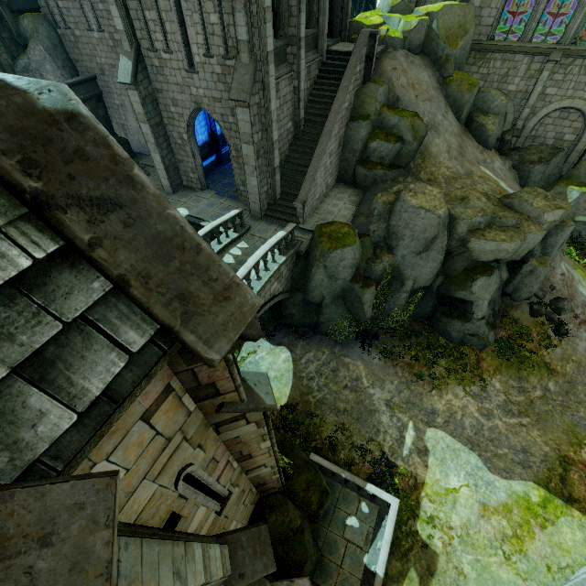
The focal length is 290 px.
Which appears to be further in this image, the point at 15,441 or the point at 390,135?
the point at 390,135

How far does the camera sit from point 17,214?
6.78 ft

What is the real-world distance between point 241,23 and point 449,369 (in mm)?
19054

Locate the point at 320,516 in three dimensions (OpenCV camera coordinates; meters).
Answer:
(1.02, 8.47, 11.09)

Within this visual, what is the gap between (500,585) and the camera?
10961 millimetres

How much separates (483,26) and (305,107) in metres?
13.6

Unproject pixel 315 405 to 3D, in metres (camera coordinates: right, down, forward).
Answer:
(1.19, 5.95, 15.55)

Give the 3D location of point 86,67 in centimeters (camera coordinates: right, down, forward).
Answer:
(-1441, -1576, 2045)

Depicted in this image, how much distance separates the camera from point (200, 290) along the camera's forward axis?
268 centimetres

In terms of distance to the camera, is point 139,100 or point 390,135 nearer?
point 139,100

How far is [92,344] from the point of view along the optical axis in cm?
224

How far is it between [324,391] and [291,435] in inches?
121

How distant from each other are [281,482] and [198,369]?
8680 millimetres

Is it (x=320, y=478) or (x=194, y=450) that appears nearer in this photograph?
(x=194, y=450)

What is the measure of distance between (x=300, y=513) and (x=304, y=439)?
3.43 m

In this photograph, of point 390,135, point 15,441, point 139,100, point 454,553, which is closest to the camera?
point 15,441

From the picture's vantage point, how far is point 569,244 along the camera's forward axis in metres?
19.8

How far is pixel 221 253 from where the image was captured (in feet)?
47.5

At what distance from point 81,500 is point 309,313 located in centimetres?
1594

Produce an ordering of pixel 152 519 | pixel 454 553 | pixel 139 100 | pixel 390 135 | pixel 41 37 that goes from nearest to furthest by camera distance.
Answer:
pixel 152 519
pixel 454 553
pixel 139 100
pixel 390 135
pixel 41 37

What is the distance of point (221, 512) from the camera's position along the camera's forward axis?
251 inches

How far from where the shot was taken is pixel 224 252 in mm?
14531

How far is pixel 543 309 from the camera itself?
17297 millimetres
